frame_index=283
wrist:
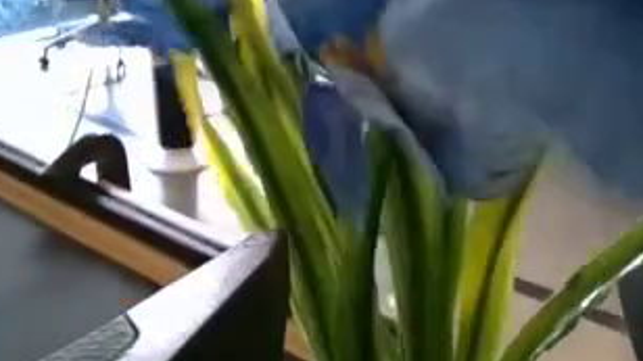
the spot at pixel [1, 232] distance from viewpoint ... 55.3 centimeters
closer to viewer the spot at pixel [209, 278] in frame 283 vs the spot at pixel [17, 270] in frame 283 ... the spot at pixel [209, 278] in frame 283
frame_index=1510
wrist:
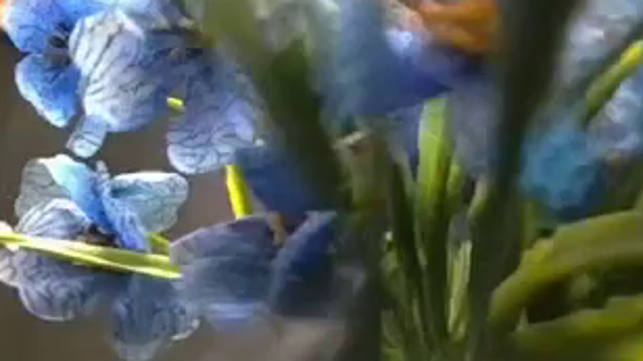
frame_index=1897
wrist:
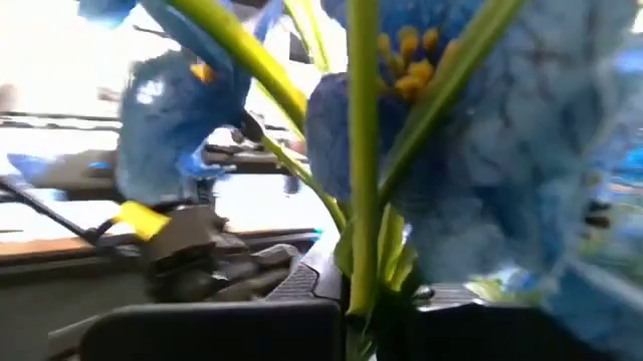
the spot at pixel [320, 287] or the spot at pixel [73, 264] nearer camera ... the spot at pixel [320, 287]
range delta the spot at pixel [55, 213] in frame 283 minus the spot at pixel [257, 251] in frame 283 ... 48.0 centimeters
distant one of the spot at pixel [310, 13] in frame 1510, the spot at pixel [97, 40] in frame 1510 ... the spot at pixel [97, 40] in frame 1510
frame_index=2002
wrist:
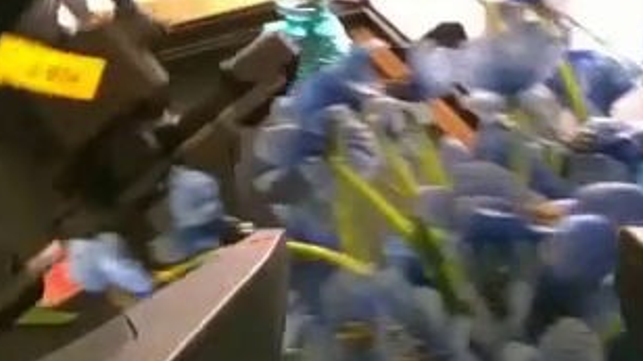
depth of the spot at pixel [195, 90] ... 71.6 centimeters
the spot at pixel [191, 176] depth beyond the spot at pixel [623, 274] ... 20.2 centimeters
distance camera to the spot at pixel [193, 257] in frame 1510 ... 11.1 centimeters
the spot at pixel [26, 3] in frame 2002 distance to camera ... 26.7 centimeters
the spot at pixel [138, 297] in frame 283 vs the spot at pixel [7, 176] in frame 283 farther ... the spot at pixel [7, 176] in frame 283
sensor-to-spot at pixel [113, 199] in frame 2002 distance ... 29.3 centimeters
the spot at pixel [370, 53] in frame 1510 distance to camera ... 8.8 centimeters
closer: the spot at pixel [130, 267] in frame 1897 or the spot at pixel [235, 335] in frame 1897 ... the spot at pixel [235, 335] in frame 1897
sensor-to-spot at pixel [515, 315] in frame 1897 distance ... 3.5 centimeters
